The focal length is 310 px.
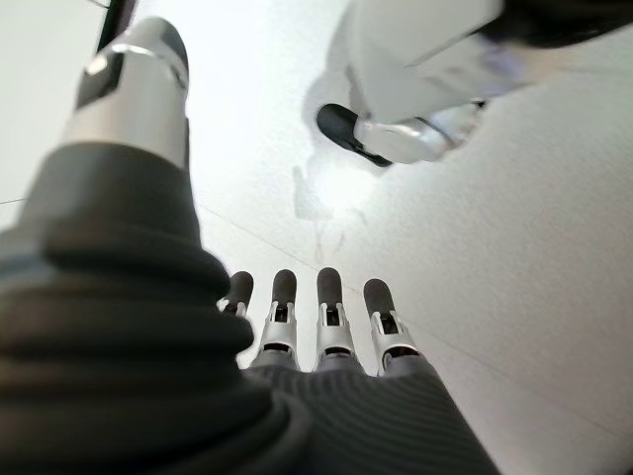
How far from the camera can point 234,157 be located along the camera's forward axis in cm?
69.9

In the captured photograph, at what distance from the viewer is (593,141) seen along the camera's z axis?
58.6 centimetres

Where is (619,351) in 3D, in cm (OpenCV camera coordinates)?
(71.3, 29.1, 69.9)

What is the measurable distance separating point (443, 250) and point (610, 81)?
1.331 feet

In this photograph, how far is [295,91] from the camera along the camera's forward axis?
641 mm

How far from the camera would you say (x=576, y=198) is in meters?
0.62

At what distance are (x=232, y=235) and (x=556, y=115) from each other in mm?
696

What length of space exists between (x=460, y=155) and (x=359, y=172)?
7.71 inches

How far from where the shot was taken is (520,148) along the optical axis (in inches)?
23.92

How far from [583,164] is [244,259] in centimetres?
72.4

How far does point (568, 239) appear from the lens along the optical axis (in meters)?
0.65

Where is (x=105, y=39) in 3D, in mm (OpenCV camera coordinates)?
(-369, -351, 618)

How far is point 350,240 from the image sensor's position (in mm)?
725

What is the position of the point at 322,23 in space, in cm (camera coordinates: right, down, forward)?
(5.2, -37.2, 59.9)

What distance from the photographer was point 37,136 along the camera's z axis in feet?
1.98

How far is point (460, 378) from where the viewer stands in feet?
2.59

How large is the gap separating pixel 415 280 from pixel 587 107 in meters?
0.45

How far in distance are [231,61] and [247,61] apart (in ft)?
0.11
